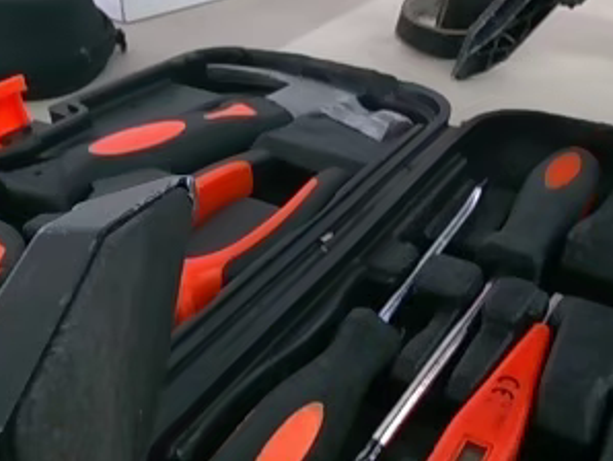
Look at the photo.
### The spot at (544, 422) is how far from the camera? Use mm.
It's roughly 205 mm from the lens.

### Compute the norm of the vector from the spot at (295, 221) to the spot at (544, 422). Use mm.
Around 104 mm, point to point.

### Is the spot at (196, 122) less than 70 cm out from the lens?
Yes

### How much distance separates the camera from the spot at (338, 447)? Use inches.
Estimated at 7.7 in.

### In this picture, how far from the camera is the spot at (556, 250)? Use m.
Somewhere near 0.265 m.

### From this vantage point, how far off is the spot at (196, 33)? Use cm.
Maybe 52.3 cm.

